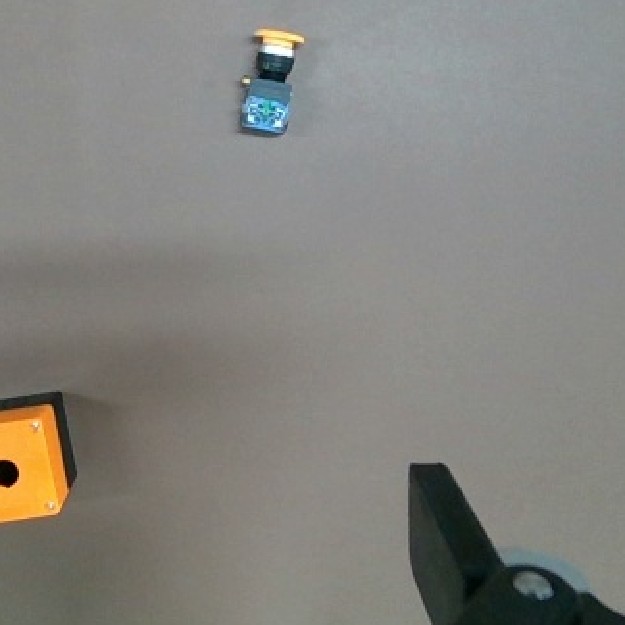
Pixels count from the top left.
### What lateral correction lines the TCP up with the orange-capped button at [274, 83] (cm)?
4.1 right

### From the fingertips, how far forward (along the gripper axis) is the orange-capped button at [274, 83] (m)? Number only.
0.416

